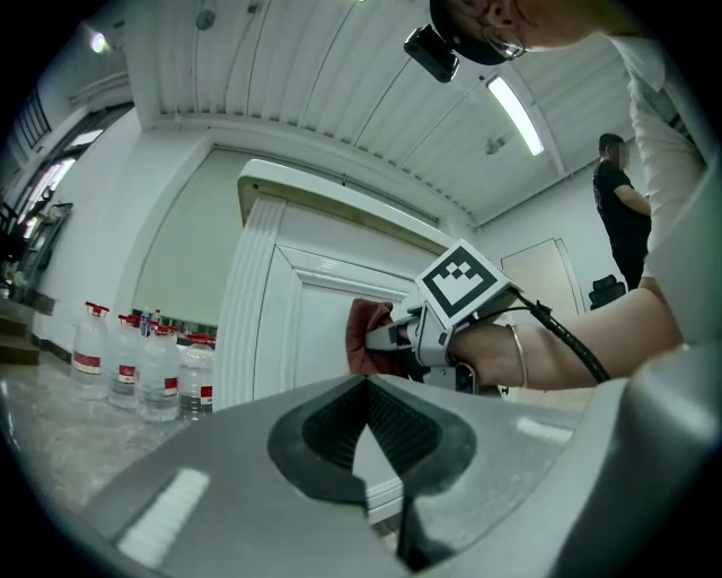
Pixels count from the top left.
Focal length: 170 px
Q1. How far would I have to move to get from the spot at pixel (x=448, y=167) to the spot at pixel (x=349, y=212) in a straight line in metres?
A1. 2.65

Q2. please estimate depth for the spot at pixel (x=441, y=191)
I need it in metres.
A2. 2.41

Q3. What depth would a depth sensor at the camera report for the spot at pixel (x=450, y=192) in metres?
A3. 2.41

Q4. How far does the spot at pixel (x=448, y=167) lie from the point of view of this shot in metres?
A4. 1.99

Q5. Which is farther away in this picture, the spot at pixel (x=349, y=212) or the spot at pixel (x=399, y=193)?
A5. spot at pixel (x=399, y=193)

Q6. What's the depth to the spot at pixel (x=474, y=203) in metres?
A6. 2.54

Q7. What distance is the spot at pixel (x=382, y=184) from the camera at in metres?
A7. 2.14

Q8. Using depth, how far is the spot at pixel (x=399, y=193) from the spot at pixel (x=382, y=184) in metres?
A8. 0.30

